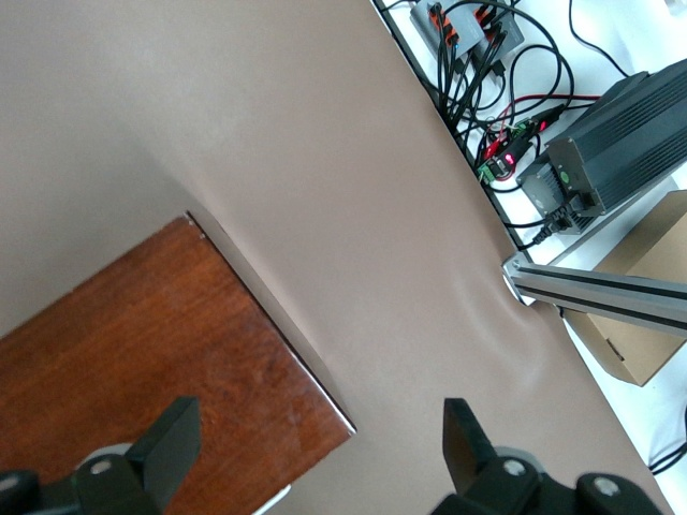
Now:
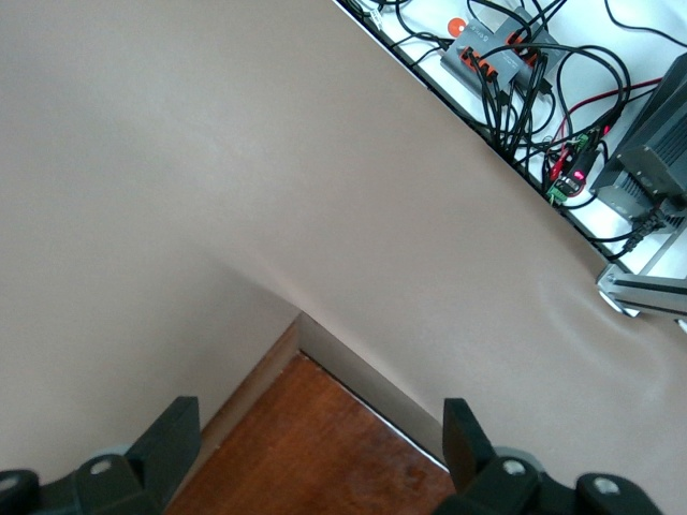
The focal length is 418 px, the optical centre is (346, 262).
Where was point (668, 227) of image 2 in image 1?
[574, 228]
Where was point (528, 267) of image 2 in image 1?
[444, 234]
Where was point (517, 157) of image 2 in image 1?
[459, 128]
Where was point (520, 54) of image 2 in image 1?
[483, 27]
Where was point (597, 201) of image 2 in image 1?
[520, 191]
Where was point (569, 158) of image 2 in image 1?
[505, 142]
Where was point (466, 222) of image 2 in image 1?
[397, 174]
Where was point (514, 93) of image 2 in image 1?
[469, 65]
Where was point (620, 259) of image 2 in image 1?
[528, 250]
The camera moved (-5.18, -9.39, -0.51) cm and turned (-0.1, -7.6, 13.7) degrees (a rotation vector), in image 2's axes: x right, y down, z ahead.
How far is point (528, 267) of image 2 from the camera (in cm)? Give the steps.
Same point in image 1: (444, 234)
Lens distortion: small
With the camera's turn undone = (444, 234) rotated by (0.1, 7.6, -13.7) degrees = (494, 202)
Disparity in y = 202 − 267 = -65 px
Pixels from centre = 202 − 262 = -60 px
Depth = (focal length × move down − pixels from centre × move ahead) / disparity = (418 × (-9.39) − (-60) × (-0.51)) / (-65) = (-3925.02 − 30.6) / (-65) = -3955.62 / (-65) = 60.9 cm
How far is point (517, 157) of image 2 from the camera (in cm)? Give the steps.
Same point in image 1: (459, 128)
Lens distortion: small
With the camera's turn undone = (459, 128) rotated by (0.1, 7.6, -13.7) degrees = (483, 91)
Disparity in y = 91 − 157 = -66 px
Pixels from centre = 91 − 262 = -171 px
Depth = (focal length × move down − pixels from centre × move ahead) / disparity = (418 × (-9.39) − (-171) × (-0.51)) / (-66) = (-3925.02 − 87.21) / (-66) = -4012.23 / (-66) = 60.8 cm
